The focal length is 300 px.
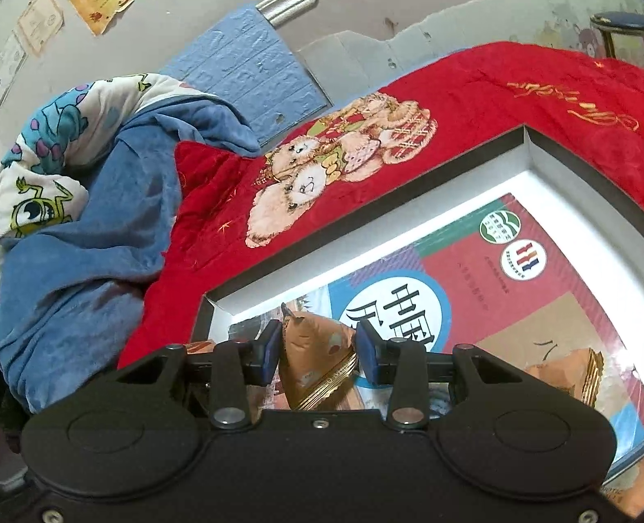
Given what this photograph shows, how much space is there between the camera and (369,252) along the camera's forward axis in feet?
0.767

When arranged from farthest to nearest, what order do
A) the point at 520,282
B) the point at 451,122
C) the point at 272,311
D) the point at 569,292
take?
the point at 451,122
the point at 272,311
the point at 520,282
the point at 569,292

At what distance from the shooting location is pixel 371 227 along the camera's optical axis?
0.228 meters

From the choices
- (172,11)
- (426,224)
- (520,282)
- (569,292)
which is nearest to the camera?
(569,292)

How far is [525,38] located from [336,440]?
118.9 cm

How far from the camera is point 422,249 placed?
0.675 ft

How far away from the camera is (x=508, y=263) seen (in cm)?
15.8

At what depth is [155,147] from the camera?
0.529 meters

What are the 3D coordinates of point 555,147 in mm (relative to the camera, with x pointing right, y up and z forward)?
(158, 76, 149)

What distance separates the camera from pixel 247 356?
0.319ft

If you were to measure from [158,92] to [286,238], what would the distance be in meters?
0.556

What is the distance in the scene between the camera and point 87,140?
1.557ft

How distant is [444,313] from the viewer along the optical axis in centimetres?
16.6

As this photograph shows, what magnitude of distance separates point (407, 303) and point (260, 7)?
0.855 metres

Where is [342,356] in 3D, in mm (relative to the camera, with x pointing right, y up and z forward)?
(9, -43, 133)

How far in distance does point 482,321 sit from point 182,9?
0.978 meters

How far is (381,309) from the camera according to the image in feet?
0.639

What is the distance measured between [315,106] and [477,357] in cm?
85.5

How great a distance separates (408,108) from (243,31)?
0.587m

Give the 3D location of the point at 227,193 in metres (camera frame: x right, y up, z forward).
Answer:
(-0.180, 0.130, 0.553)

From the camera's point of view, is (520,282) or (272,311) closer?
(520,282)

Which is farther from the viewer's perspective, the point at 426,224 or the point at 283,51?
the point at 283,51

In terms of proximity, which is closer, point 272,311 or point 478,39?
point 272,311
